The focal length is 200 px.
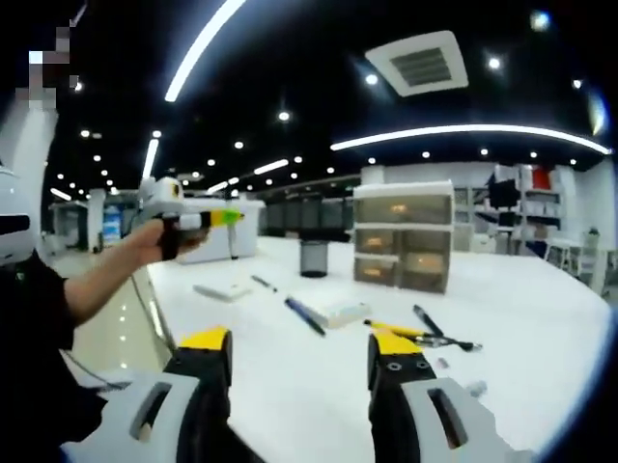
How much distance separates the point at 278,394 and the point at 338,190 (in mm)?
5710

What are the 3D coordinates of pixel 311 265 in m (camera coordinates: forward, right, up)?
(0.546, 0.022, -0.072)

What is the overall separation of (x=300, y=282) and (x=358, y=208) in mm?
230

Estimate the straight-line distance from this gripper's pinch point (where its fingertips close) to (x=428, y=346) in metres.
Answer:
0.17

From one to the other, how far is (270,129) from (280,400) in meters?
4.22

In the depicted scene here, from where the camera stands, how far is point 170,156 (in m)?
4.09

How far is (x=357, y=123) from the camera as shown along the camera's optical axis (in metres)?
3.27

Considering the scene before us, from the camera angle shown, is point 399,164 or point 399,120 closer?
point 399,120

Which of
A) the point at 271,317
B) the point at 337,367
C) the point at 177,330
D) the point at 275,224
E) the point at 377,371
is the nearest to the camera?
the point at 377,371

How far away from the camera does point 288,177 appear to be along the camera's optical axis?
5.92 meters

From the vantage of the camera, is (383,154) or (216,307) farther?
(383,154)

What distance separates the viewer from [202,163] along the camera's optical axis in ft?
16.26

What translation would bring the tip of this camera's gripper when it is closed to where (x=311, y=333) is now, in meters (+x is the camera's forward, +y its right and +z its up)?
(0.134, 0.000, -0.075)

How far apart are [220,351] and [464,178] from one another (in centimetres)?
559.3

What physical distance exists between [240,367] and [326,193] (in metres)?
5.69

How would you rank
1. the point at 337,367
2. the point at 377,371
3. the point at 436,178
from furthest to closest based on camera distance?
the point at 436,178 > the point at 337,367 > the point at 377,371

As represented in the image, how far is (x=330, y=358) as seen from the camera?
0.663 feet

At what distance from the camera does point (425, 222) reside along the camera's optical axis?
352 mm

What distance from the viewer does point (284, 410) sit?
125 mm

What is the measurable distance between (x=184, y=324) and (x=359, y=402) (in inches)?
10.41

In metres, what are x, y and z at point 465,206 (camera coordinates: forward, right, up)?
(3.581, 3.741, 0.733)

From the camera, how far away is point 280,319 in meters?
0.30

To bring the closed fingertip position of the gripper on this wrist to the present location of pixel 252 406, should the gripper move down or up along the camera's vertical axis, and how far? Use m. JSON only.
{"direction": "down", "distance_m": 0.088}

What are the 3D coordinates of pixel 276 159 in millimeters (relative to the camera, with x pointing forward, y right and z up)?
(5099, -700, 2088)

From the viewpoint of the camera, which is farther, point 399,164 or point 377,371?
point 399,164

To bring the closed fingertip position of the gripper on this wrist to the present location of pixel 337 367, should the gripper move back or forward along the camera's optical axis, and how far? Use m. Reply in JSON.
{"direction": "forward", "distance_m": 0.056}

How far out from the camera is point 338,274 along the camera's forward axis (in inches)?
22.95
